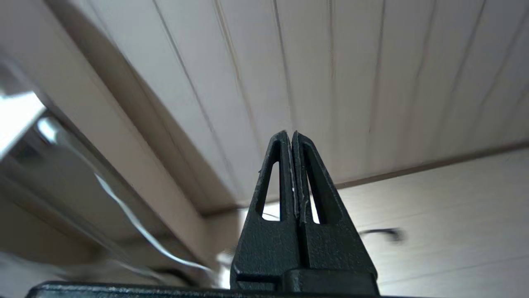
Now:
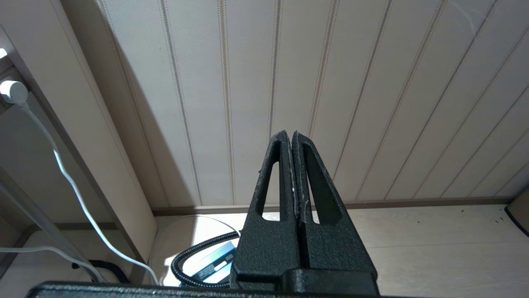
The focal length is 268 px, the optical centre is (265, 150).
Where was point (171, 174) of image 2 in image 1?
[208, 176]
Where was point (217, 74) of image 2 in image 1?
[228, 70]
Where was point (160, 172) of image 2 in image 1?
[197, 176]
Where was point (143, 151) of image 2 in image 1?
[177, 159]
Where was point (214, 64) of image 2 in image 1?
[223, 61]
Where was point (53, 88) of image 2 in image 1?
[83, 119]
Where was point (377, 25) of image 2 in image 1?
out of view
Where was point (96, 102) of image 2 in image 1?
[124, 122]
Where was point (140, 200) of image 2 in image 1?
[185, 206]
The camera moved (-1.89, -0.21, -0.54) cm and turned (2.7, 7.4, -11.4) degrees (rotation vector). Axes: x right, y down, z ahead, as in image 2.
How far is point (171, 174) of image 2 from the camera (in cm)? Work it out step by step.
In image 1: (208, 176)
Lens distortion: small
Without the rotation = (208, 176) rotated by (-2.7, -7.4, 11.4) degrees = (165, 174)
Shift in x = 165 - 171 = -6 px, too small to triangulate
Depth: about 92.8 cm
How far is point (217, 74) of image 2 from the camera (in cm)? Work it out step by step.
In image 1: (228, 70)
Lens distortion: small
Without the rotation = (228, 70) rotated by (-2.7, -7.4, 11.4) degrees = (209, 73)
Shift in x = 209 - 217 = -8 px, too small to triangulate
Depth: about 65.4 cm
